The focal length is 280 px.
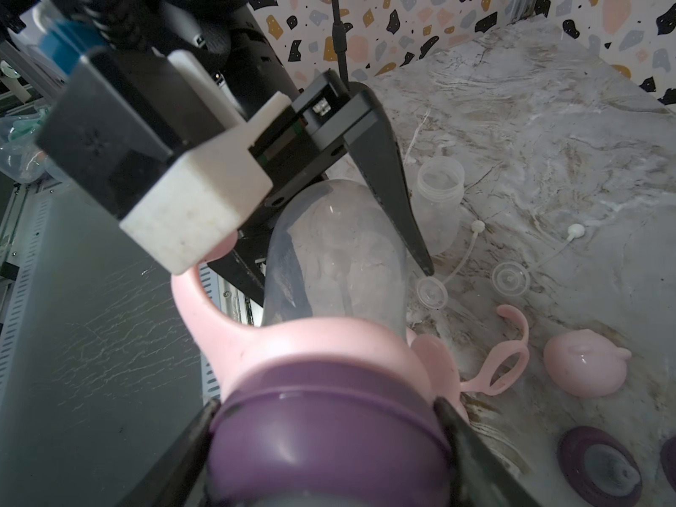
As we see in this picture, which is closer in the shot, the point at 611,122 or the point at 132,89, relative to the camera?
the point at 132,89

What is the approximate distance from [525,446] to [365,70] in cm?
74.8

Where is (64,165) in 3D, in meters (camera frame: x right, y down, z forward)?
(-0.070, -0.021, 0.069)

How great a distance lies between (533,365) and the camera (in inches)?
14.18

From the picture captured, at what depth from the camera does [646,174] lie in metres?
0.450

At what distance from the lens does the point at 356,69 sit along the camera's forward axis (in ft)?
2.296

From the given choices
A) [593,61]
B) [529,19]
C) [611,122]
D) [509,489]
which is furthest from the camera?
[529,19]

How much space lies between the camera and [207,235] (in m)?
0.075

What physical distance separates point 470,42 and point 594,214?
1.500 ft

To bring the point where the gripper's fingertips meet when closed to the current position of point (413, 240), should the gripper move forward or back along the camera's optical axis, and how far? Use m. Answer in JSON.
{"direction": "forward", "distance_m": 0.048}

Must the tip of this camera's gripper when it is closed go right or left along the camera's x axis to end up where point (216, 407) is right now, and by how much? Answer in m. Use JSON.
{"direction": "left", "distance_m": 0.036}

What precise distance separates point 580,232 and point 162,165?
51.5cm

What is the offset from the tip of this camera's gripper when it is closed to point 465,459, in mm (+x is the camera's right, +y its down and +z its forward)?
(35, -1, -21)

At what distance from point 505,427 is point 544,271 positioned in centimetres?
20.3

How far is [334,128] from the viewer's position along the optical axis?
0.124 m

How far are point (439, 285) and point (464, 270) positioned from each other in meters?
0.043

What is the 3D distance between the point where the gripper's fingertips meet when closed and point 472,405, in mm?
327

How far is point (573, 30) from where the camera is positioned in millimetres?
620

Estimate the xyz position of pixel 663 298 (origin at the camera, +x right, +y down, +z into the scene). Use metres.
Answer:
(0.410, 0.053, 0.373)

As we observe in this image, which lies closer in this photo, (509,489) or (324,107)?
(509,489)

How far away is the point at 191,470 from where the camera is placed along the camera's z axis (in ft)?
0.239

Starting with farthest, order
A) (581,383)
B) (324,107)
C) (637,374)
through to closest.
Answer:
(637,374), (581,383), (324,107)

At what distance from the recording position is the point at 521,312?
0.362m

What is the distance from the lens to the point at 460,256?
434mm

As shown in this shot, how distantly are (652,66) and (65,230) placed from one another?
116.4 centimetres

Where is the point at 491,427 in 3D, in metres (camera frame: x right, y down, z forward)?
(0.178, 0.189, 0.338)

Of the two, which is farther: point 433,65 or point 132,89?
point 433,65
